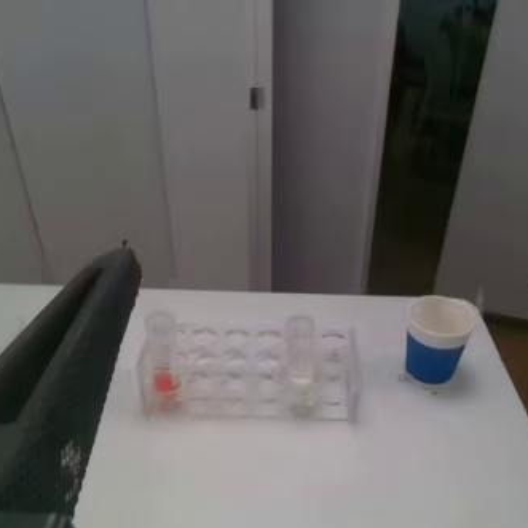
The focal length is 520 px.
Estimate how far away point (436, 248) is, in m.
2.306
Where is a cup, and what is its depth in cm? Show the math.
Position in the image: (444, 318)
Edges: (432, 383), (447, 298)
Span in the image = √((447 − 432)² + (383 − 298)²) = 86 px
True span ≈ 10.1 cm
Distance from the camera = focal length × true span ÷ span in the image = 520 × 10.1 ÷ 86 = 61.1 cm
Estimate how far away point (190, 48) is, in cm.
113.9
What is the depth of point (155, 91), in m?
1.310
